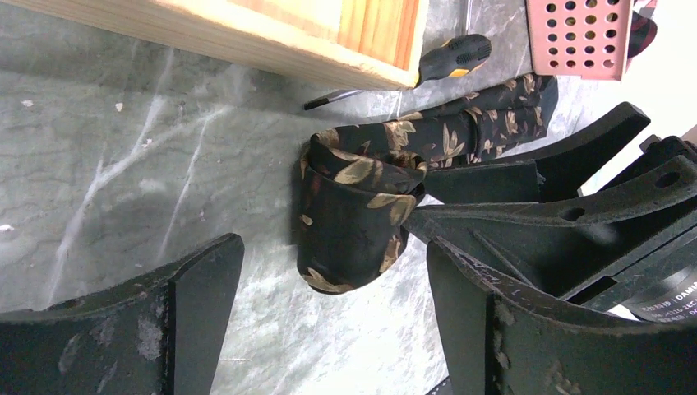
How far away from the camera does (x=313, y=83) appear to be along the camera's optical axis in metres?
0.172

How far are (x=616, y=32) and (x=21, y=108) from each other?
404mm

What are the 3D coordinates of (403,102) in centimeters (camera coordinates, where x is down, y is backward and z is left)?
(-6.3, -22.9, -3.7)

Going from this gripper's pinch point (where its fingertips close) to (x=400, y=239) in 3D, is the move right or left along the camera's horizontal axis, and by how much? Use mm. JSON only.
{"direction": "right", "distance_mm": 32}

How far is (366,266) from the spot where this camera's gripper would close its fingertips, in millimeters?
23

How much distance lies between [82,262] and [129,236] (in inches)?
0.63

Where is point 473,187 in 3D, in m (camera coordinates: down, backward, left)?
(-0.008, -0.219, -0.078)

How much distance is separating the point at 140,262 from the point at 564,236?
0.576 ft

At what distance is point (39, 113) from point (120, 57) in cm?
2.9

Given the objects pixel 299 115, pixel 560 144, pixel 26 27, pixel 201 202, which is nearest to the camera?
pixel 26 27

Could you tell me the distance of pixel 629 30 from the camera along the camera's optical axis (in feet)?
0.980

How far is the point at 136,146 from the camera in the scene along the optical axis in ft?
0.406

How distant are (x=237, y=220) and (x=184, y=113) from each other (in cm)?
5.1

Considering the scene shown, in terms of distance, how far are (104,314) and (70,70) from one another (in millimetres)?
82

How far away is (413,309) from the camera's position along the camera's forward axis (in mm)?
299

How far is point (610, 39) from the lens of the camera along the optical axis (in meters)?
0.312

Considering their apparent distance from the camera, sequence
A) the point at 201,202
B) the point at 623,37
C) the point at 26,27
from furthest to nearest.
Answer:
the point at 623,37 > the point at 201,202 > the point at 26,27

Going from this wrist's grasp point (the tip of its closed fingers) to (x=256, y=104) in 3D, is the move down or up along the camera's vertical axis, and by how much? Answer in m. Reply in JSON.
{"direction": "up", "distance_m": 0.059}

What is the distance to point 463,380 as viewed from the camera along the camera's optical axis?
0.331 ft

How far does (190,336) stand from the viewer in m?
0.100

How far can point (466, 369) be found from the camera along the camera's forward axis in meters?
0.100

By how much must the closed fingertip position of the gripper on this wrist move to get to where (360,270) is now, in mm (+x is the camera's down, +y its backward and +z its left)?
(14, -11, -12)

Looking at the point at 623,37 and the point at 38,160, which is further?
the point at 623,37

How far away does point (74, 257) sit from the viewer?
11.7cm

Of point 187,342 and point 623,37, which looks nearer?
point 187,342

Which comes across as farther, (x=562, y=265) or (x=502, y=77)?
(x=502, y=77)

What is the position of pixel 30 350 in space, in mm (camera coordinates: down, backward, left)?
(22, -51, 46)
